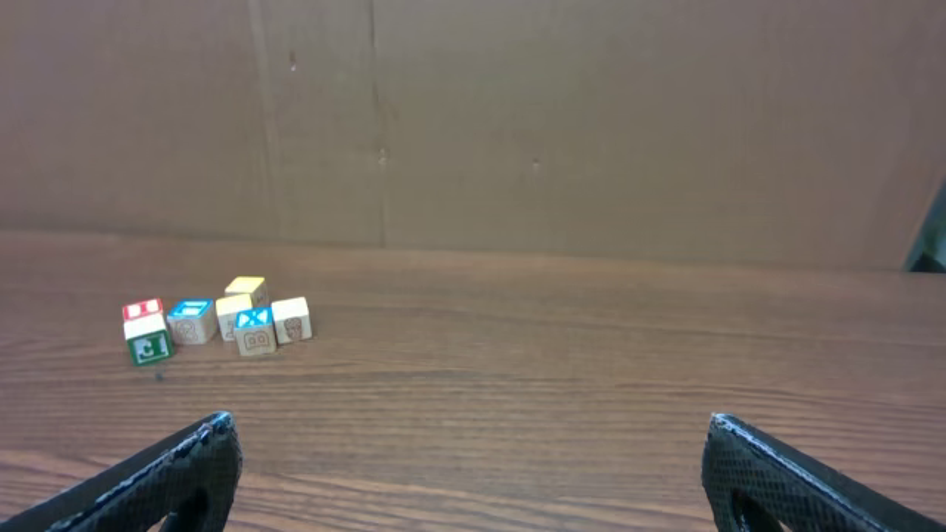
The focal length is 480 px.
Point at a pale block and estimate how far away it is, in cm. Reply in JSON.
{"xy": [192, 316], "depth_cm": 42.6}
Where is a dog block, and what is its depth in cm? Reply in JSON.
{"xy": [290, 309], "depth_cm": 44.1}
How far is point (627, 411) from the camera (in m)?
0.368
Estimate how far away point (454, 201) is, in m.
0.615
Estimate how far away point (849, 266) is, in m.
0.597
